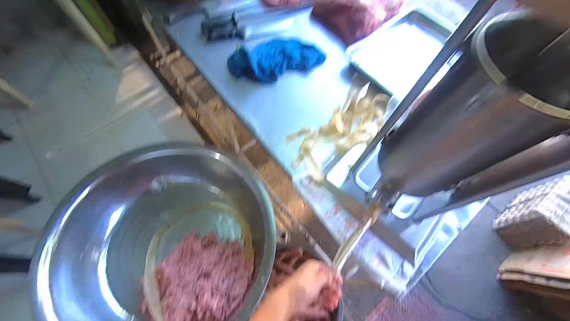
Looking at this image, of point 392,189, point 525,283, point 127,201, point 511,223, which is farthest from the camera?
point 511,223

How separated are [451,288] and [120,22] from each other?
2.439 metres

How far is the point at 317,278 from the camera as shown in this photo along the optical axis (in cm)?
43.9

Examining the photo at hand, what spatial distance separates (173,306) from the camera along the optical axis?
2.093 ft

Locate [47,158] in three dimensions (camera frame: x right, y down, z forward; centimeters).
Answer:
(-133.5, -1.0, 138.5)

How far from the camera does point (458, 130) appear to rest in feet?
1.191

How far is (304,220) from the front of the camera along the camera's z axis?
131.5 centimetres

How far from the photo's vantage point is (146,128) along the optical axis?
57.16 inches

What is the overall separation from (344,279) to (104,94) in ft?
6.060

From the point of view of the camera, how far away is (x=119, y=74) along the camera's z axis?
1708mm

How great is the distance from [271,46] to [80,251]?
0.840m

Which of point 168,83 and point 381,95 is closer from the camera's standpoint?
point 381,95

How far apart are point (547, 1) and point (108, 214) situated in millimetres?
1132

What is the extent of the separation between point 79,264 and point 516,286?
5.714 ft

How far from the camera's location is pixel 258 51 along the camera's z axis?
0.792m

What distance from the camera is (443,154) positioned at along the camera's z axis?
0.413 metres

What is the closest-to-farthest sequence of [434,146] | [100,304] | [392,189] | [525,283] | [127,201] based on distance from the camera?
1. [434,146]
2. [392,189]
3. [100,304]
4. [127,201]
5. [525,283]

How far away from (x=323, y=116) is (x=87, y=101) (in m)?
1.663

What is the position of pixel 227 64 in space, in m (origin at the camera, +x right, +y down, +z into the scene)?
(-0.190, -0.318, 0.818)

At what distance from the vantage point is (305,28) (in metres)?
0.899

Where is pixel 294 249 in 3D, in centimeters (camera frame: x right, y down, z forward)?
(4.4, 39.4, 108.9)

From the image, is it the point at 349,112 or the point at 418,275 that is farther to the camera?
the point at 349,112

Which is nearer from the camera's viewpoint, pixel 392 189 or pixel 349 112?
pixel 392 189
